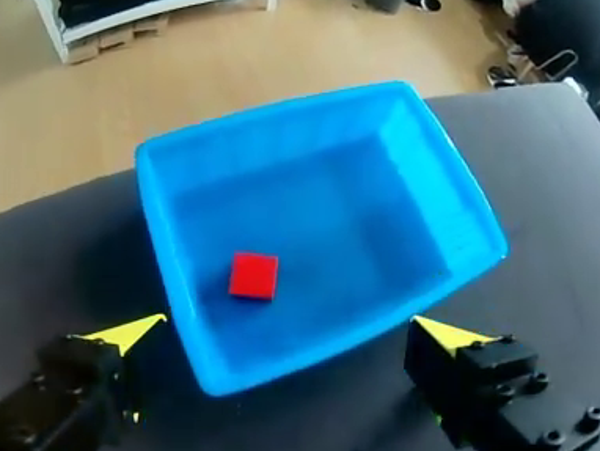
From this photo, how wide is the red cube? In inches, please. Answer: ~1.2 in.
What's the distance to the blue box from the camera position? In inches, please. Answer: ~9.2 in.
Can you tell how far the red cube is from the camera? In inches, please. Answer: ~8.5 in.
